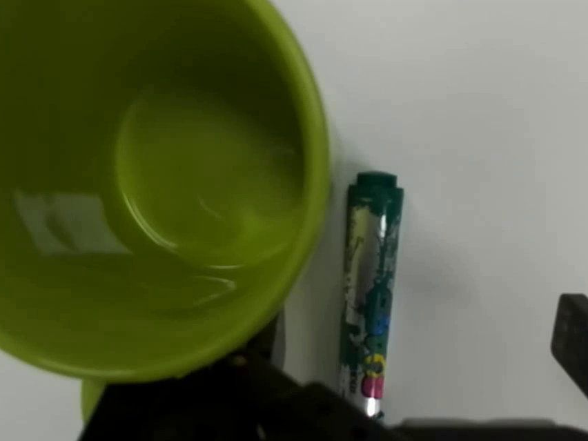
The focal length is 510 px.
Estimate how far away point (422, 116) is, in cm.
18.3
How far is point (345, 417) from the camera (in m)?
0.089
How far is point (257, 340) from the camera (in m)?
0.127
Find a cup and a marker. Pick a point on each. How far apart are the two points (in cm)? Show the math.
Cup: at (214, 172), depth ≈ 18.3 cm
Marker: at (370, 290), depth ≈ 17.6 cm
Gap across the image ≈ 6.9 cm
Depth gap = 18.3 - 17.6 = 0.7 cm
Total distance = √(gap across the image² + depth gap²) = √(6.9² + 0.7²) = 6.9 cm
